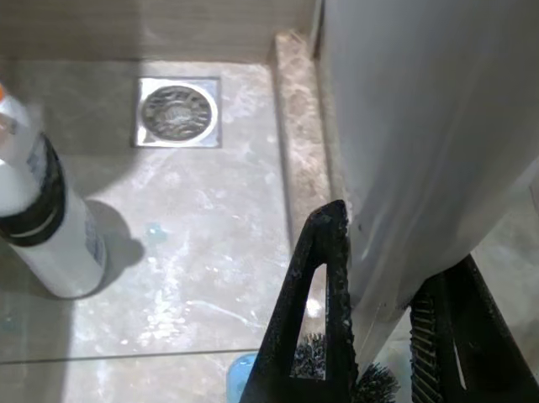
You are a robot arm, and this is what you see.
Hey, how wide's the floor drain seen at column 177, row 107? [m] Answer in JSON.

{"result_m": 0.092}

